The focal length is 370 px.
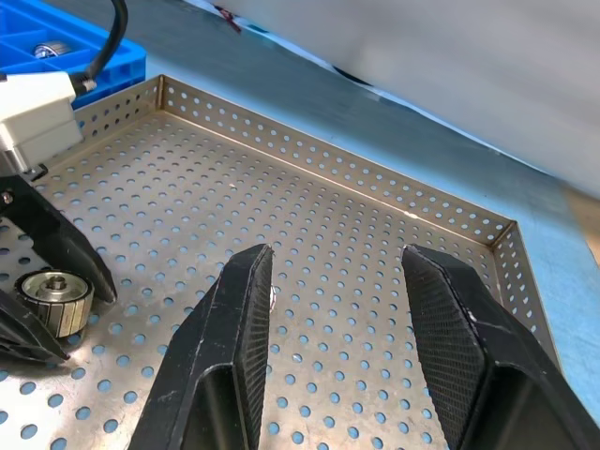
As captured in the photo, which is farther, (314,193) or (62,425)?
(314,193)

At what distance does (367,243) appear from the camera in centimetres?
33.2

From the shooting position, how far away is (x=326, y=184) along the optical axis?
385 millimetres

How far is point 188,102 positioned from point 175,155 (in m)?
0.08

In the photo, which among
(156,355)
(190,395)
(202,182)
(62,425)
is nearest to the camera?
(190,395)

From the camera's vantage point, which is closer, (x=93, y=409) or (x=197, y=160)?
(x=93, y=409)

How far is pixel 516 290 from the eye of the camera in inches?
13.17

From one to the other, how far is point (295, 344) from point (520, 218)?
1.223 ft

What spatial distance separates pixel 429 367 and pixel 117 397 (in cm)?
16.5

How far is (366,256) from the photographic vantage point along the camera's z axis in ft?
1.05

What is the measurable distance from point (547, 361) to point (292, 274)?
22.4cm

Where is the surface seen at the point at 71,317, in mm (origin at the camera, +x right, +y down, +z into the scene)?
(-114, 47, 188)

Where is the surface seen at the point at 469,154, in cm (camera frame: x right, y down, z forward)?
(27.1, -11.2, 57.2)

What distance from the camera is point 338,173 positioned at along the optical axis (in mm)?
390

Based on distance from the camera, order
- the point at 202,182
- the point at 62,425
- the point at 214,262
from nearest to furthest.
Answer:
the point at 62,425
the point at 214,262
the point at 202,182

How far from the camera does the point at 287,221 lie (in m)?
0.32

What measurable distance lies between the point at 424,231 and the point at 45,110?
33.0cm

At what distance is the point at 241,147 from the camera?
1.271ft

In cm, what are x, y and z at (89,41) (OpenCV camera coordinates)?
(-21.7, -19.6, 38.8)

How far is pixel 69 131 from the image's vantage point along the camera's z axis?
0.16m

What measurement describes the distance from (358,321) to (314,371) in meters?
0.05

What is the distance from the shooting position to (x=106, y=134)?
32.7cm

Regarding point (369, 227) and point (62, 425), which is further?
point (369, 227)
